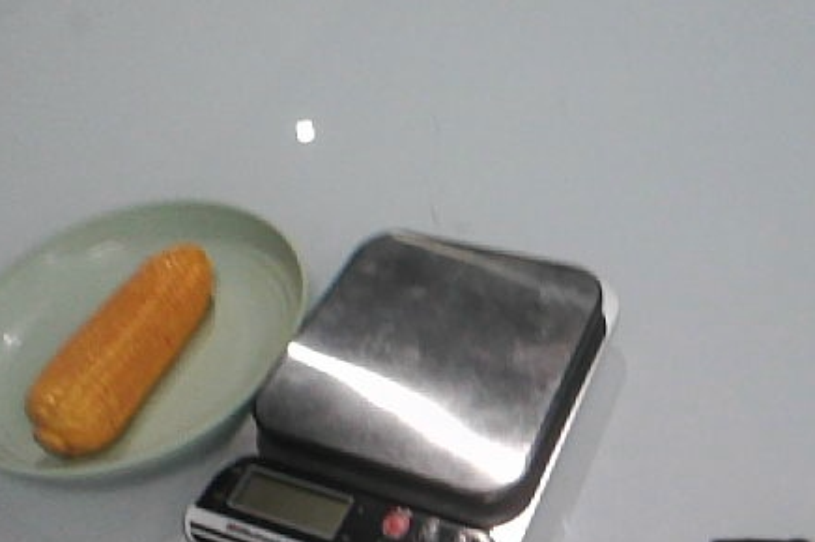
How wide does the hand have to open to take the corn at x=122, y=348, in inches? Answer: 1.8 in
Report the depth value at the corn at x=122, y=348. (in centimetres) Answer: 45.8 cm
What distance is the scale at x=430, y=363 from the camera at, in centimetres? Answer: 42.7 cm
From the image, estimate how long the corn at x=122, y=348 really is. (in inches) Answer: 5.3 in
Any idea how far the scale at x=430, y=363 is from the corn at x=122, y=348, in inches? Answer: 6.2 in
